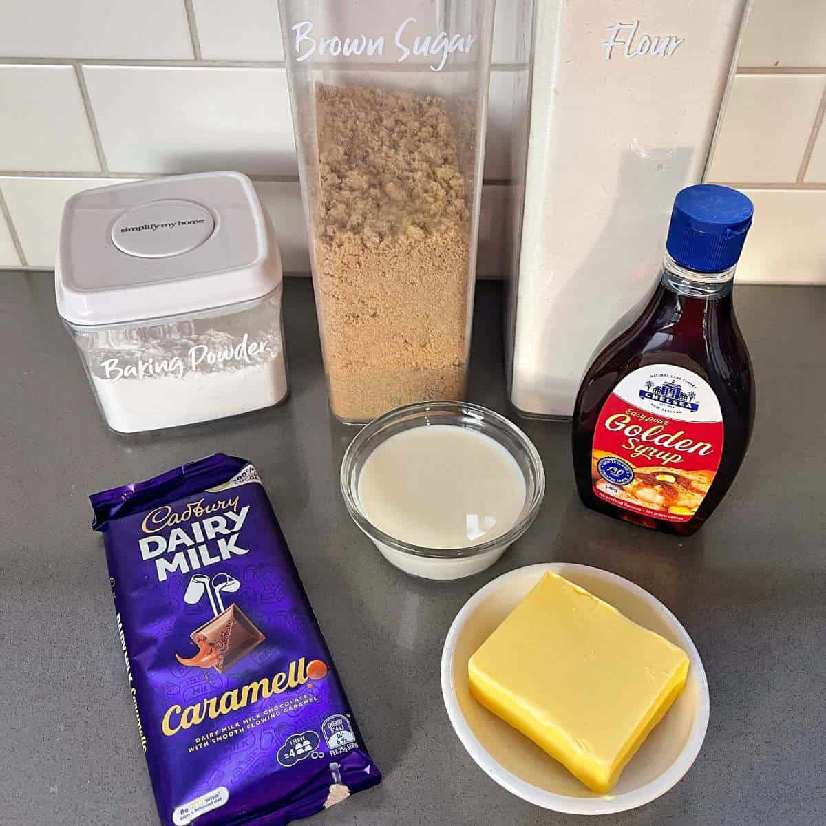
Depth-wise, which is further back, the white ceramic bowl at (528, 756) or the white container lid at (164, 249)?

The white container lid

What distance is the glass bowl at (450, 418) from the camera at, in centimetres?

Around 72.8 centimetres

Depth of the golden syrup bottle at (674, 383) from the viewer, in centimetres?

Around 64.1 centimetres

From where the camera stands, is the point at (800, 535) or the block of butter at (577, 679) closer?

The block of butter at (577, 679)

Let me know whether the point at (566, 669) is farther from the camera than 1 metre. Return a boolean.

False

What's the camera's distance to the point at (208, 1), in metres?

Around 0.736 metres

